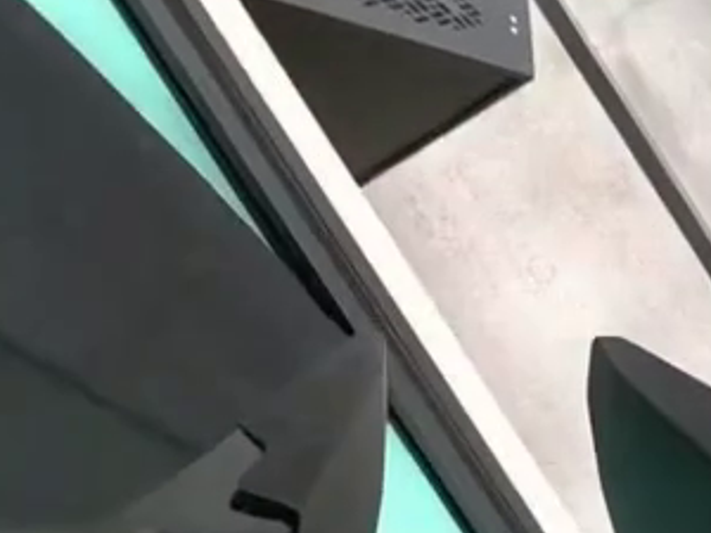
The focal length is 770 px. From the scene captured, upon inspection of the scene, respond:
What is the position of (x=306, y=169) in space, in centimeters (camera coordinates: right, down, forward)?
(-1.6, -3.3, 26.2)

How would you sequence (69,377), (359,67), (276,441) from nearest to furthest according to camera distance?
(276,441), (69,377), (359,67)

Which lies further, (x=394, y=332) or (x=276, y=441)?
(x=394, y=332)

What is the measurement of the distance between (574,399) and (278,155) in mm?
1166

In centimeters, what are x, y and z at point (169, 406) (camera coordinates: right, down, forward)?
(-5.7, 4.3, 24.3)

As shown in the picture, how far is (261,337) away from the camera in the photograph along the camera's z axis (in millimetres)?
265

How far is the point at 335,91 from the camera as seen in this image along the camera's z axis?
725 mm

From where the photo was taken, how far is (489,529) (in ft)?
0.912

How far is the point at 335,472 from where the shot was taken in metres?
0.069

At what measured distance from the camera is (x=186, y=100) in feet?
0.890

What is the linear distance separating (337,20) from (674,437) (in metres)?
0.592

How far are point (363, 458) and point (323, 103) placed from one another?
0.682 m

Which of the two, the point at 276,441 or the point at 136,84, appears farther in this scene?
the point at 136,84

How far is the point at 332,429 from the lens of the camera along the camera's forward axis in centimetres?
7.5

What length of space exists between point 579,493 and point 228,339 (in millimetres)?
1162

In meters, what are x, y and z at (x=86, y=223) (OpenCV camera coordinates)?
(-0.083, -0.013, 0.245)

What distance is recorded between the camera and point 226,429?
0.819 ft

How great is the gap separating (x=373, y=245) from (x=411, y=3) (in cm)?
46.5

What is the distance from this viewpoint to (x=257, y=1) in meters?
0.594

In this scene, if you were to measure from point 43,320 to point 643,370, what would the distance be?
190 millimetres

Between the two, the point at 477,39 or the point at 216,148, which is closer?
the point at 216,148

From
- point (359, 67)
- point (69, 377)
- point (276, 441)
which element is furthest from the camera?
point (359, 67)

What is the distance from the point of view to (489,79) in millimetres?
732
